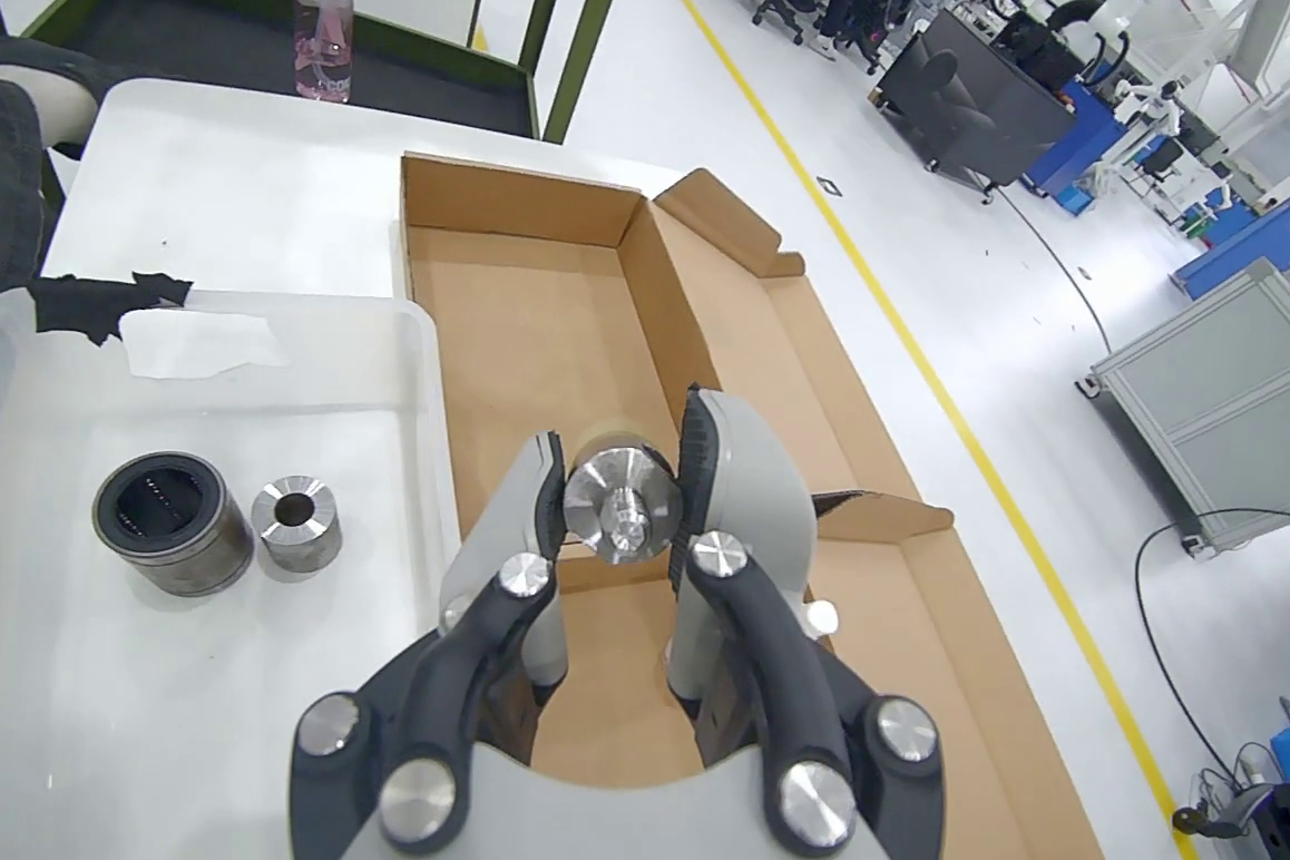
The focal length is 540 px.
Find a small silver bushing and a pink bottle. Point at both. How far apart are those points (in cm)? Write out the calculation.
Small silver bushing: at (295, 526), depth ≈ 28.4 cm
Pink bottle: at (322, 27), depth ≈ 68.7 cm
Gap across the image ≈ 65.0 cm
Depth gap = 68.7 − 28.4 = 40.3 cm
Distance = √(gap across the image² + depth gap²) = √(65.0² + 40.3²) = 76.5 cm
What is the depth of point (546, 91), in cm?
181.4
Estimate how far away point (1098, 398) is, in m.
2.551
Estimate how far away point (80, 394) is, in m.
0.281
